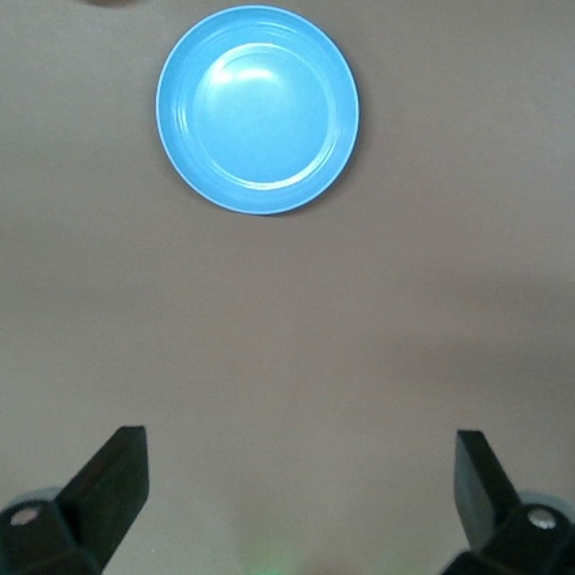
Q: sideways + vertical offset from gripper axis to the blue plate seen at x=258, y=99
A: left 6.9 cm, then up 17.0 cm
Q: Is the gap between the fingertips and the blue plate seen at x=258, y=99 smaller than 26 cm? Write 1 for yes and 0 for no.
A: 0
